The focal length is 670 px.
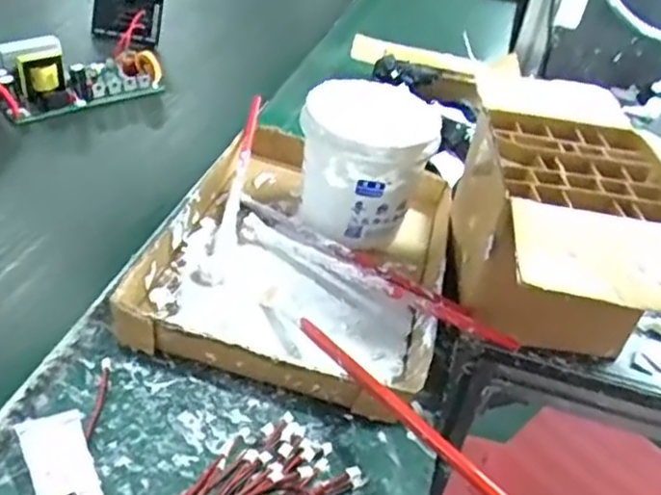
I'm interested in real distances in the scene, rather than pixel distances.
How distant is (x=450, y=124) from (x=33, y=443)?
544 millimetres

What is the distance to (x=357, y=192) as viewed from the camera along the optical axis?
598 mm

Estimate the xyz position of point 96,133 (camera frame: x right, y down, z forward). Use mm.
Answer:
(-276, -135, 795)

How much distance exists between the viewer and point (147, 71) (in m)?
0.850

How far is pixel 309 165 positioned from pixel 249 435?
260 mm

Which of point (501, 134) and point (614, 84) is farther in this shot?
point (614, 84)

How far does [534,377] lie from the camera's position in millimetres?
579

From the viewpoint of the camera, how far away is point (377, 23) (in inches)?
45.59

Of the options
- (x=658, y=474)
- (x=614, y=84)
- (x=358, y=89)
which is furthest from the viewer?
(x=614, y=84)

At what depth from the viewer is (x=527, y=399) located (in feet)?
1.965

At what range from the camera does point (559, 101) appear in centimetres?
72.8

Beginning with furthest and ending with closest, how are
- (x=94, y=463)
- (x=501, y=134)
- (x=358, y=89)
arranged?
(x=358, y=89)
(x=501, y=134)
(x=94, y=463)

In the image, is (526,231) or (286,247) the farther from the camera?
(286,247)

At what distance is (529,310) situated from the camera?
0.504 meters

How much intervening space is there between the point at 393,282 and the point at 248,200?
0.177 m

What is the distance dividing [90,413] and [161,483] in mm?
73

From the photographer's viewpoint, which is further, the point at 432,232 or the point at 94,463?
the point at 432,232

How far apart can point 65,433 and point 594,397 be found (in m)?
0.417

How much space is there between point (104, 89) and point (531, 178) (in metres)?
0.542

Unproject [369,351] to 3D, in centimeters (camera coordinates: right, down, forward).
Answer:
(3.1, 8.3, 53.6)

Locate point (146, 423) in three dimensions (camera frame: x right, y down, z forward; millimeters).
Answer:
(-124, 119, 455)

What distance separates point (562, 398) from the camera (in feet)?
1.910

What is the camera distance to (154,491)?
0.419 meters
